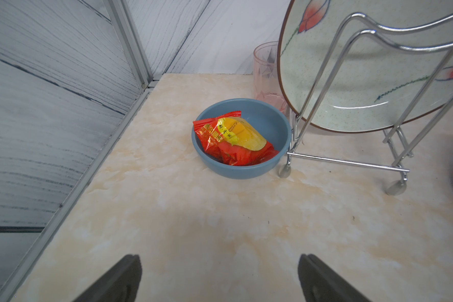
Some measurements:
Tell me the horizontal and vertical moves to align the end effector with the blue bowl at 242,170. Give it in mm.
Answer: Right by 28 millimeters, up by 3 millimeters
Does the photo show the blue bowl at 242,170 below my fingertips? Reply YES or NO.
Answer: NO
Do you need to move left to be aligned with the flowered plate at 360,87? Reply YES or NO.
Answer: NO
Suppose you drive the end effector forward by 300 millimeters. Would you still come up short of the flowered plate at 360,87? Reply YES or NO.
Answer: NO
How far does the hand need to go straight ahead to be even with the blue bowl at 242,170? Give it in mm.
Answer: 89 millimeters
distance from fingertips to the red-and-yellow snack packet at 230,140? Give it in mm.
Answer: 125 millimeters
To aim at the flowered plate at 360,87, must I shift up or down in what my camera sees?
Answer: Up
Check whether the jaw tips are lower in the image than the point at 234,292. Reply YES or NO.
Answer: NO
